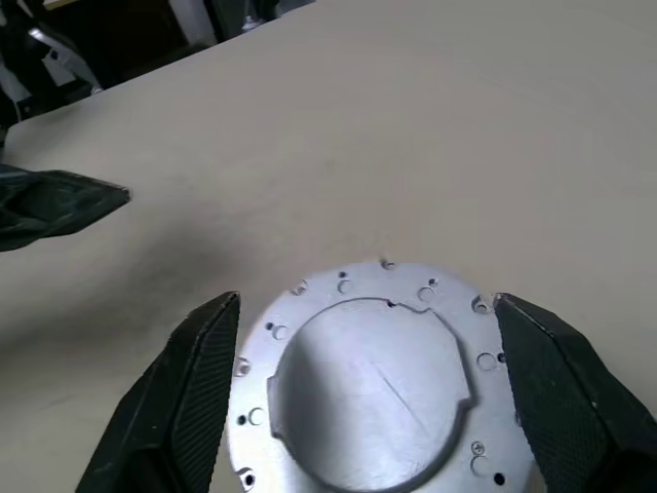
Check whether the spot at [124, 403] lies at a greater depth than the lid at pixel [374, 384].
A: No
B: Yes
A
What distance separates the spot at [277, 453] from the camera?
A: 4.1 inches
B: 7.5 inches
A
Estimate the true distance between the spot at [578, 358] and the lid at pixel [374, 384].
A: 2.0 inches
B: 0.9 inches
C: 9.3 inches
D: 4.3 inches
A
Need to know the nearer one: the spot at [578, 358] or the spot at [291, 309].
A: the spot at [291, 309]
B: the spot at [578, 358]
B
Estimate depth: the spot at [482, 310].
A: 0.4 inches
B: 1.0 inches
C: 2.1 inches
D: 4.6 inches
D
What's the z-distance of the spot at [332, 473] from the camera?
A: 1.7 inches
B: 3.8 inches
B
